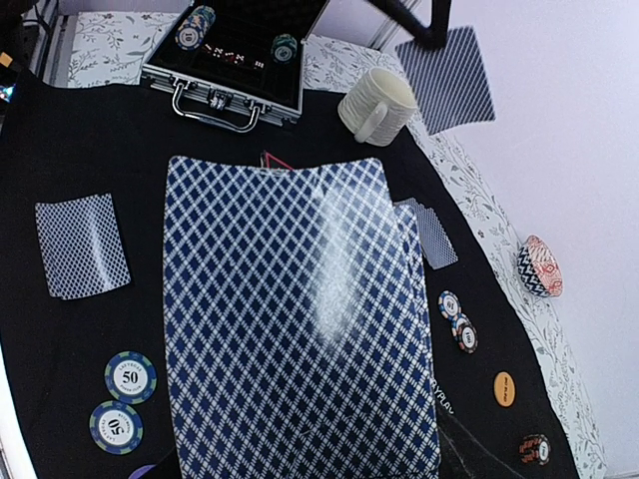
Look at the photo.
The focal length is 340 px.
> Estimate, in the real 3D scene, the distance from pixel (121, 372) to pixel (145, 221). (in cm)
13.1
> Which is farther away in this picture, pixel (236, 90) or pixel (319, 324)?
pixel (236, 90)
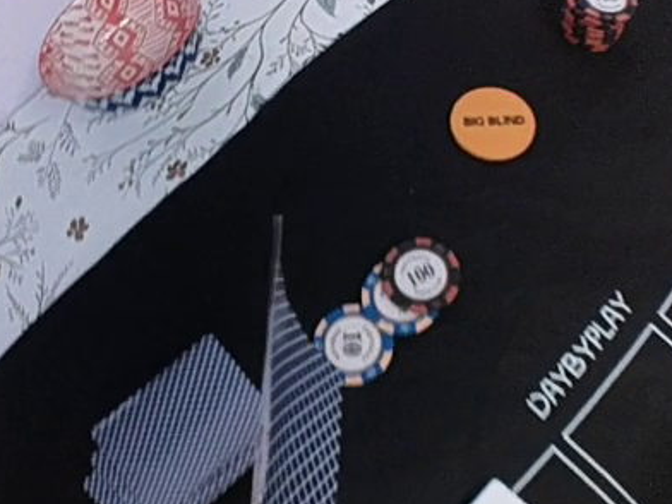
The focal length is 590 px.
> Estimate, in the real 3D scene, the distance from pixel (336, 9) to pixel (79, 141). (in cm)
20.0
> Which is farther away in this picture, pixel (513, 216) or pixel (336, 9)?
pixel (336, 9)
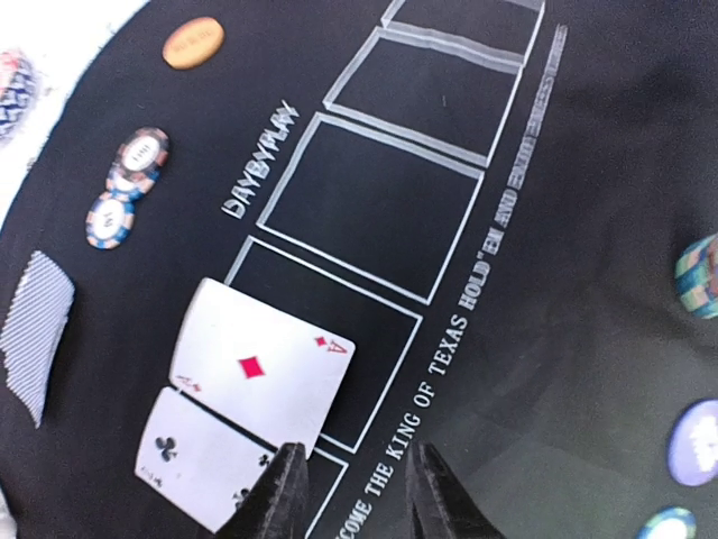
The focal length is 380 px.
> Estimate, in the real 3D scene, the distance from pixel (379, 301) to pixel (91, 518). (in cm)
23.6
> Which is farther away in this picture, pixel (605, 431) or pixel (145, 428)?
pixel (145, 428)
